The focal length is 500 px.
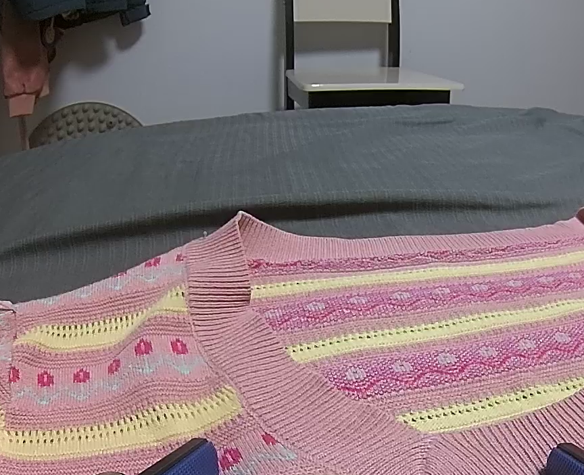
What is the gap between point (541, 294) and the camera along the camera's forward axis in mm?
195

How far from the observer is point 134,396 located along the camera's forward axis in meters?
0.16

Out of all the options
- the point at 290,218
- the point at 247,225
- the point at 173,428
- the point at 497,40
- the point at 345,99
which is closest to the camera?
the point at 173,428

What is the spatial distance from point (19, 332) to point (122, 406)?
2.30 inches

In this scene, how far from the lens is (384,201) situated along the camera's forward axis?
0.28m

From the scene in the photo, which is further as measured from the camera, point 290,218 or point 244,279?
point 290,218

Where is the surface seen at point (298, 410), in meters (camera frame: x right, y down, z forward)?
(0.001, 0.052, 0.146)

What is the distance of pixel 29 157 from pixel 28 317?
0.36 meters

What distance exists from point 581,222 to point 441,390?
186 mm

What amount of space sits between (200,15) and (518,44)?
115.3 cm

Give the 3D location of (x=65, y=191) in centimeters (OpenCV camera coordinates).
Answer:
(-17.3, -3.9, 35.8)

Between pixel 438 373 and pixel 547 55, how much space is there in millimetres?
1992

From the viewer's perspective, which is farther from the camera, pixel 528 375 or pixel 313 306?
pixel 313 306

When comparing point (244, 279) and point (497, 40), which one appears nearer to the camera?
point (244, 279)

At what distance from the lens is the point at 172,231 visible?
0.28 m

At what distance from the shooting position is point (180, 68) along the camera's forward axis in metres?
1.59

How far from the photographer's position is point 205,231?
0.911ft

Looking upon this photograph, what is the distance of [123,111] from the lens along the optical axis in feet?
5.20

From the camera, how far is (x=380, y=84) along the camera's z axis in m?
1.25

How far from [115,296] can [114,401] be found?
5.3cm

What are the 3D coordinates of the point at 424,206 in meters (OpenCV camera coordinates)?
(0.076, -0.019, 0.286)

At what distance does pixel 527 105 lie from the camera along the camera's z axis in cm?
179.9

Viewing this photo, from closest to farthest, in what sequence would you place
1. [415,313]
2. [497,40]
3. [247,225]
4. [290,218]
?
1. [415,313]
2. [247,225]
3. [290,218]
4. [497,40]
